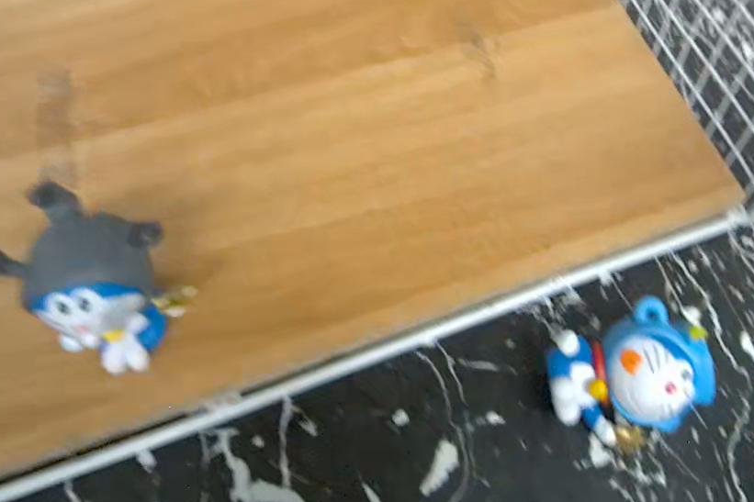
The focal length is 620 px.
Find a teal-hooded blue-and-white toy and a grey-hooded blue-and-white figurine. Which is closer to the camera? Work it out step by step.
Teal-hooded blue-and-white toy: at (634, 382), depth ≈ 16.5 cm
Grey-hooded blue-and-white figurine: at (88, 290), depth ≈ 14.3 cm
Compare the depths: 14.3 < 16.5
Answer: grey-hooded blue-and-white figurine
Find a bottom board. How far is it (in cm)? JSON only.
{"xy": [388, 114], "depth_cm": 22.3}
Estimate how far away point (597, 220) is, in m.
0.208
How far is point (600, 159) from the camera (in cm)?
22.1
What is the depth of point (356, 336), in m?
0.183
